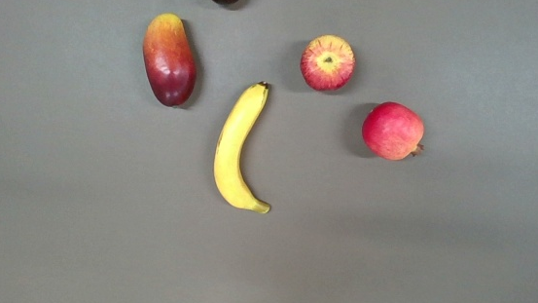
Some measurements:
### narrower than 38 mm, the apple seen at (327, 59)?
nope

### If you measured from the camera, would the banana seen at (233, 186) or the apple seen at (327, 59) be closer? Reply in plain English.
It looks like the apple is nearer.

